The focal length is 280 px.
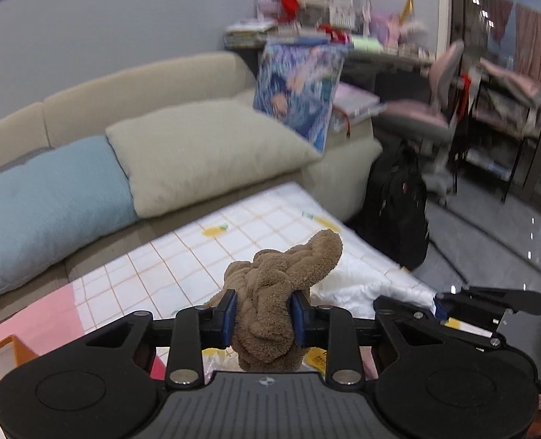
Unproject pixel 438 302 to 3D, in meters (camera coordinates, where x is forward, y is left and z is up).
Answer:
(0.178, -0.130, -0.062)

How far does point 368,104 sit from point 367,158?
0.654 ft

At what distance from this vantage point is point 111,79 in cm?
89.3

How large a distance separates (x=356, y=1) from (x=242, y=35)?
0.929 meters

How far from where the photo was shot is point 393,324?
0.270 ft

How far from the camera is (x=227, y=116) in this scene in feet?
2.253

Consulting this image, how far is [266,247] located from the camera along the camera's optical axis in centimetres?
46.1

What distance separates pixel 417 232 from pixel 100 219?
0.920 m

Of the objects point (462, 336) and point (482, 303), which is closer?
point (462, 336)

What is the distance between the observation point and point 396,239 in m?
0.808

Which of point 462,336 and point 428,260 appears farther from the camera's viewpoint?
point 428,260

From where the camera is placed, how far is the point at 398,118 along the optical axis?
121.1 centimetres

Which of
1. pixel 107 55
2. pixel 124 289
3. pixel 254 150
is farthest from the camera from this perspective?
pixel 107 55

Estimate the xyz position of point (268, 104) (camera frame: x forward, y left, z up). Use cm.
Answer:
(83.1, 0.7, 36.8)

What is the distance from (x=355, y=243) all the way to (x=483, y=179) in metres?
1.695

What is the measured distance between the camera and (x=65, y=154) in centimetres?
53.2

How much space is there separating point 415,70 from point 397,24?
1.681 ft

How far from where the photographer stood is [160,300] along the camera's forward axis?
367 mm

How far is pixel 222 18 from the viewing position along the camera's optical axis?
1.178 metres

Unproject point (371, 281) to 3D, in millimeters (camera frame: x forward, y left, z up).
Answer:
(215, -83, -51)

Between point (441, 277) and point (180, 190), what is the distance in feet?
3.114

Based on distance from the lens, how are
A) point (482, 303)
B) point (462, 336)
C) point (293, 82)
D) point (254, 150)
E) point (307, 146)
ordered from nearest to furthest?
point (462, 336) → point (482, 303) → point (254, 150) → point (307, 146) → point (293, 82)

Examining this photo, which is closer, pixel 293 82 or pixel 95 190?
pixel 95 190
